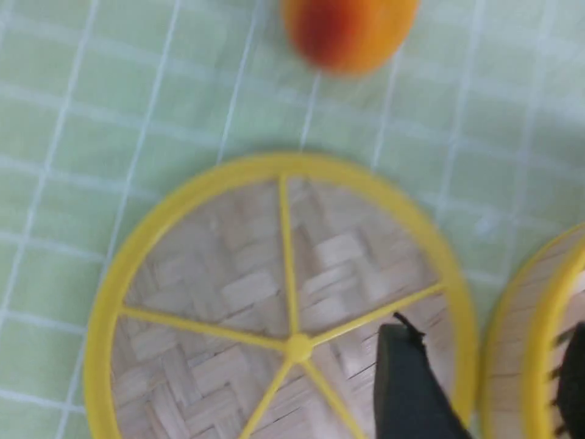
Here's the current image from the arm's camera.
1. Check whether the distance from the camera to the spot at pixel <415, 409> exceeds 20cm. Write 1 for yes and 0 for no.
0
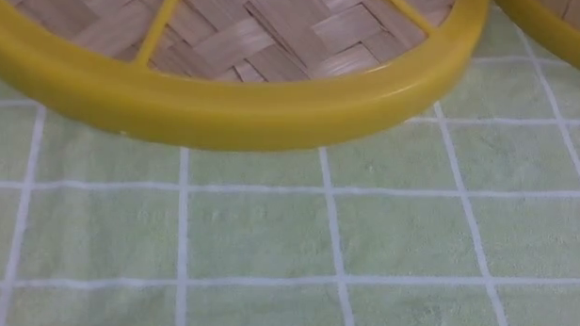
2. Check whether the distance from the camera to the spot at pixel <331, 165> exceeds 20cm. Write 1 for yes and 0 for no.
1
